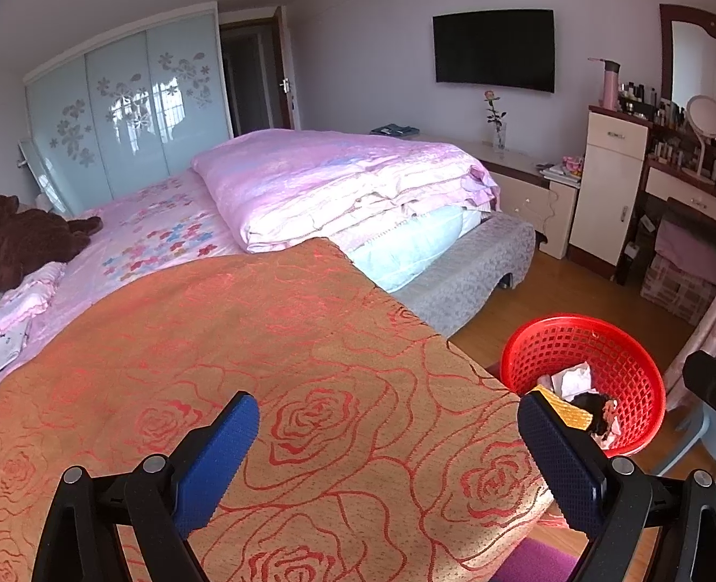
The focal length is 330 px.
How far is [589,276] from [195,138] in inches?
143.84

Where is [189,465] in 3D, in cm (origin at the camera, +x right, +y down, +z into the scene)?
(-4.4, 4.3, 6.8)

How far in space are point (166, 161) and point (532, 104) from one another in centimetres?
335.1

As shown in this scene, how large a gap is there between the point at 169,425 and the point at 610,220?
1632mm

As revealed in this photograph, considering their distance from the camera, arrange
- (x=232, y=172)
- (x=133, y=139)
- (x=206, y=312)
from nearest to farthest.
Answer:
(x=206, y=312), (x=232, y=172), (x=133, y=139)

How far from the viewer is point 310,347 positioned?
0.994 feet

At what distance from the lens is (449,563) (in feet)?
0.453

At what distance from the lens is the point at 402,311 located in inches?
13.08

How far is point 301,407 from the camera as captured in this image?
247 mm

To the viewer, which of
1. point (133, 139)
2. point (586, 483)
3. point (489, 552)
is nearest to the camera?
point (586, 483)

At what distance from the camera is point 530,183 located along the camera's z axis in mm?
1424

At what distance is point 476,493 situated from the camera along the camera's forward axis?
17.3 centimetres

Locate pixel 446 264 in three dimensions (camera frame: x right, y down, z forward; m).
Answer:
(0.269, -0.081, 0.993)

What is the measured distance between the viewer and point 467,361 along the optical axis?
26.7 centimetres

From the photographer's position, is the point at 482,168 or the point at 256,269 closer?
the point at 256,269

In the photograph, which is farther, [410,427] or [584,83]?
[584,83]

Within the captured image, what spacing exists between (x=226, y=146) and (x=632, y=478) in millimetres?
2081

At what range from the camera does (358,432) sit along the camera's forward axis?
0.735 ft

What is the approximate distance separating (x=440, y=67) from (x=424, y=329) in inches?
90.65

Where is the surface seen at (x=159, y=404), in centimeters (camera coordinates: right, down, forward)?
(-18.3, 10.0, 25.2)

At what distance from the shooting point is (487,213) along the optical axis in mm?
1156

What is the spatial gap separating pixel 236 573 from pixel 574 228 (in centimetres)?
170.2

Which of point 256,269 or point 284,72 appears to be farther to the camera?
point 284,72
